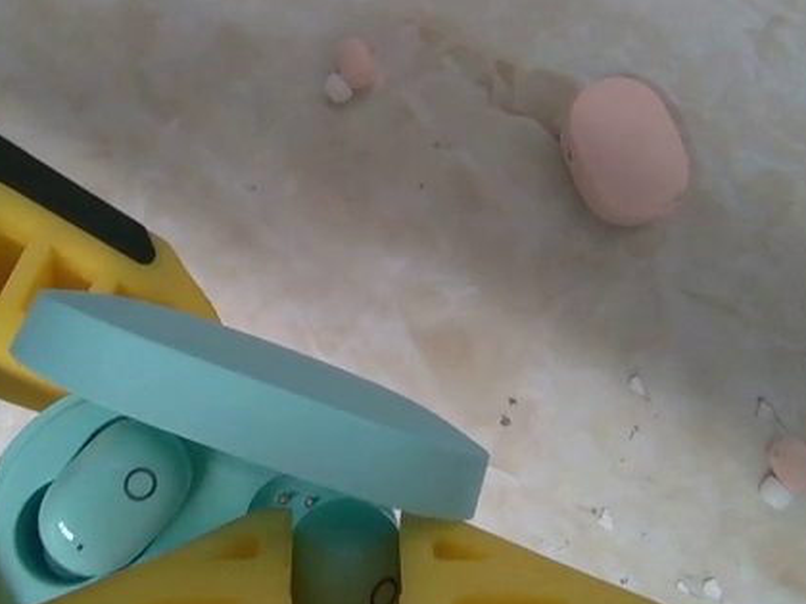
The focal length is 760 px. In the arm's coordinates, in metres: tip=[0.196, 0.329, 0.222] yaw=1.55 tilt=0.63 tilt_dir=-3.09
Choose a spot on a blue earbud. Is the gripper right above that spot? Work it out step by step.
Blue earbud: at (123, 487)
Going straight down, the gripper lands at: (349, 550)
Gap right in the image: about -0.029 m
Gap up in the image: about 0.007 m
Image right, in the arm's axes = (cos(yaw), sin(yaw)) = (cos(1.55), sin(1.55)) = (0.021, 1.000)
Image up, in the arm's axes = (-sin(yaw), cos(yaw)) = (-1.000, 0.021)
Move = gap right * image right + gap up * image up = -0.029 * (0.021, 1.000) + 0.007 * (-1.000, 0.021) = (-0.008, -0.029) m
Target = tip + move = (0.196, 0.329) + (-0.008, -0.029) = (0.188, 0.300) m
Length of the move = sqrt((-0.008)^2 + (-0.029)^2) = 0.030 m
Lined up (within 0.02 m)? 0.030 >= 0.02, so no
